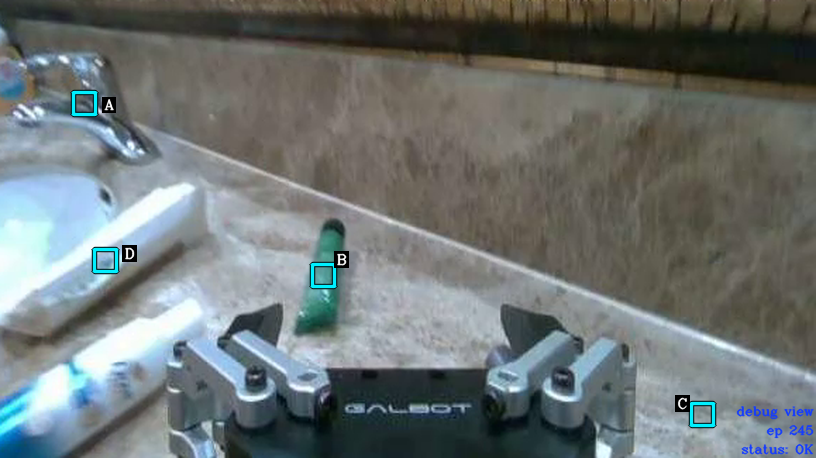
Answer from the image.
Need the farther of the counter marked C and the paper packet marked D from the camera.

The paper packet.

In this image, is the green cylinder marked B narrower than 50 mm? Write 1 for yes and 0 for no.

1

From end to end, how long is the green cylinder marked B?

Roughly 92 mm.

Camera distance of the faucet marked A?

Roughly 669 mm.

